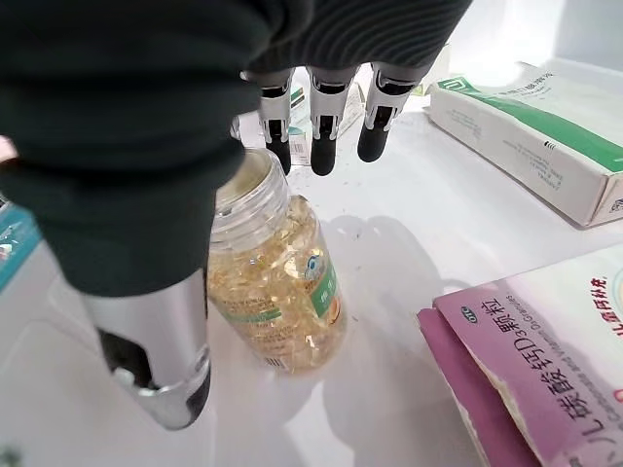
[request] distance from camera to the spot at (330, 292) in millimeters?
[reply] 133 mm
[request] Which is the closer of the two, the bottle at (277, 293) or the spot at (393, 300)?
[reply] the bottle at (277, 293)
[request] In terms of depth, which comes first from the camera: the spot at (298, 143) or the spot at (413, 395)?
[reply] the spot at (413, 395)
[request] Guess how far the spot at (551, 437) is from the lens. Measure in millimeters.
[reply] 81 mm
